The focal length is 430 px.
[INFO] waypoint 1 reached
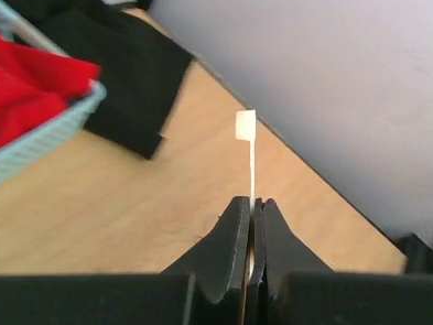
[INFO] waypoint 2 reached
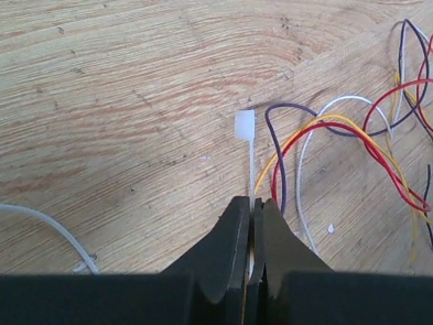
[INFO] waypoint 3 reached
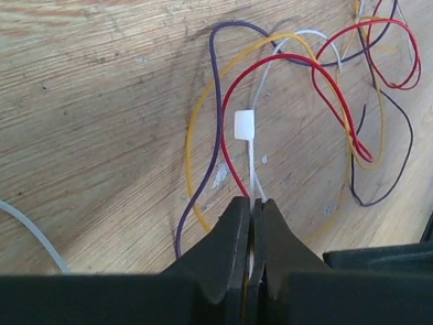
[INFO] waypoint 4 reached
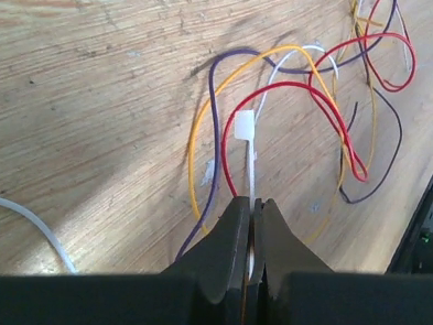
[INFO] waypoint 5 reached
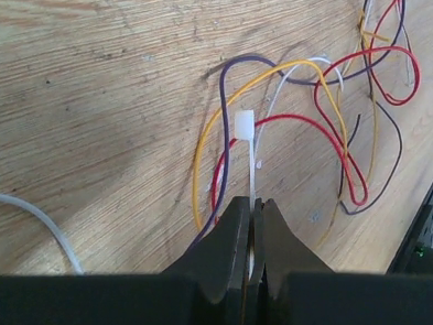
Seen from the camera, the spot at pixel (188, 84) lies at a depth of 17.8 cm.
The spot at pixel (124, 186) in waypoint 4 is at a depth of 16.2 cm.
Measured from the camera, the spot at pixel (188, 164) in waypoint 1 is 65.4 cm away.
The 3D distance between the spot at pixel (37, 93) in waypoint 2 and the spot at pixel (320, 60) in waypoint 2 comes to 17.7 cm.
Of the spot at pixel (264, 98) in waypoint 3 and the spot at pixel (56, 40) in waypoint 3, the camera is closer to the spot at pixel (56, 40) in waypoint 3.
